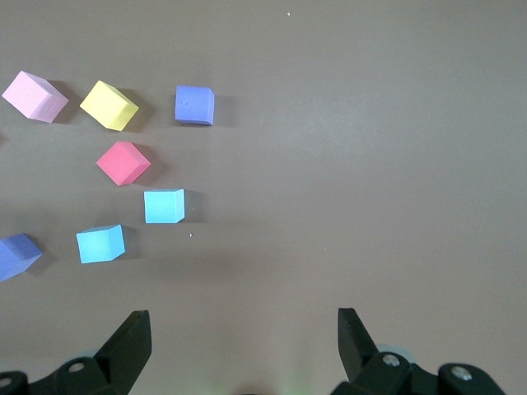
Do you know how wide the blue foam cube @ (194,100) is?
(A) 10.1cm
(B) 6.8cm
(B) 6.8cm
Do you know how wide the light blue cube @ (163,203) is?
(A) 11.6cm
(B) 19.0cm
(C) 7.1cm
(C) 7.1cm
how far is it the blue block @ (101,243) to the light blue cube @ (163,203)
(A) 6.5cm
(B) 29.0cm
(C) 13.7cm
(C) 13.7cm
